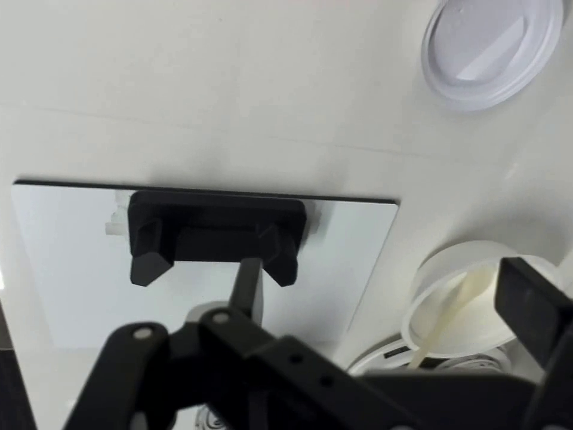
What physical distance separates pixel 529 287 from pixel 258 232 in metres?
0.243

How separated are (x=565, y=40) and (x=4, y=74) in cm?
37.1

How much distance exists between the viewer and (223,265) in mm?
401

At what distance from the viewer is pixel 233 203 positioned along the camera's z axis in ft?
1.100

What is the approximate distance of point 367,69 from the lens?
0.976ft

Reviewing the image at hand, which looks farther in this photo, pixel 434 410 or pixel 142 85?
pixel 142 85

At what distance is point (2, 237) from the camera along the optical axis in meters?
0.351

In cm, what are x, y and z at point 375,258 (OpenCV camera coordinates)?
(8.7, 4.2, 42.3)

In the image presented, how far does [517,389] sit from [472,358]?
0.482 meters

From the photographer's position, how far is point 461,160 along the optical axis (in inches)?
14.11

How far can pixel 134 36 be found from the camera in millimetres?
267

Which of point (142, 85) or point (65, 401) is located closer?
point (142, 85)

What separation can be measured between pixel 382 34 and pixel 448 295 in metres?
0.271

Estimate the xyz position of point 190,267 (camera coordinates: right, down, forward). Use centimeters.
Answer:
(-8.6, 4.7, 39.7)

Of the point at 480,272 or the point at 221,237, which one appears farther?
the point at 480,272

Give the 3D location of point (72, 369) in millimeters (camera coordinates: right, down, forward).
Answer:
(-227, 164, 471)

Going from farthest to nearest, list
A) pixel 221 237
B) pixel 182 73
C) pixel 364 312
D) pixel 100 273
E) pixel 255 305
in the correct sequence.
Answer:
pixel 364 312 → pixel 100 273 → pixel 221 237 → pixel 182 73 → pixel 255 305

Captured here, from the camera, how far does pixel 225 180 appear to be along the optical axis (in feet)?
1.125

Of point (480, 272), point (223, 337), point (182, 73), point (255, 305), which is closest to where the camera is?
point (223, 337)

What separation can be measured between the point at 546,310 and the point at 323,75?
216 millimetres

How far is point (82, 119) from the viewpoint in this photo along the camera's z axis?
298mm

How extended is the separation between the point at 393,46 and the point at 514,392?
25.0 centimetres

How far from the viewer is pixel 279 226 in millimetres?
353
